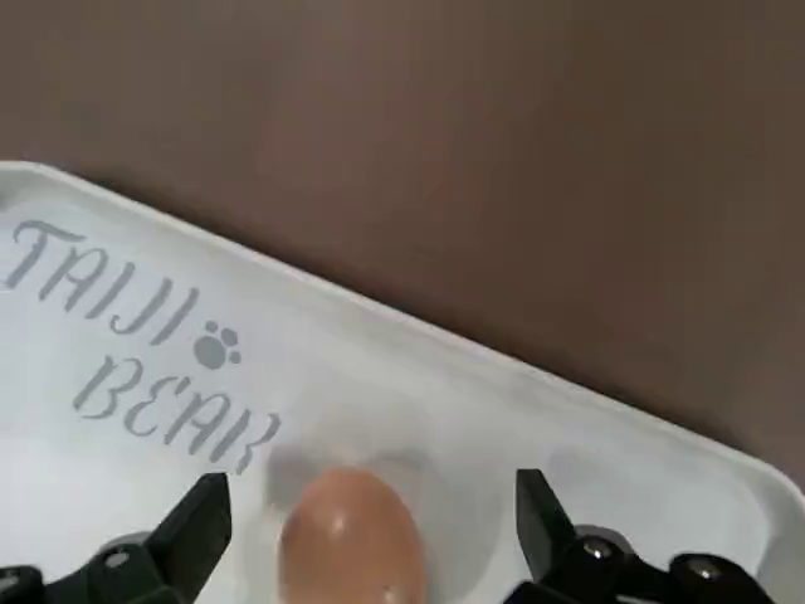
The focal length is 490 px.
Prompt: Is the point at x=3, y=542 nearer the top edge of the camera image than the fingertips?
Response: no

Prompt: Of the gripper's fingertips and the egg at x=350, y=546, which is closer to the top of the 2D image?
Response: the gripper's fingertips

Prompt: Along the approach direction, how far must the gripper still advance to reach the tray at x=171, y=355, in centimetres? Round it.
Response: 1 cm

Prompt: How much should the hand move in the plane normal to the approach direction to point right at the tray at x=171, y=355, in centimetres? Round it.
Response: left: 7 cm; up: 4 cm

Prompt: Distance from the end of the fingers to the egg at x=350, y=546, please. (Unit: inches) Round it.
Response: 1 in

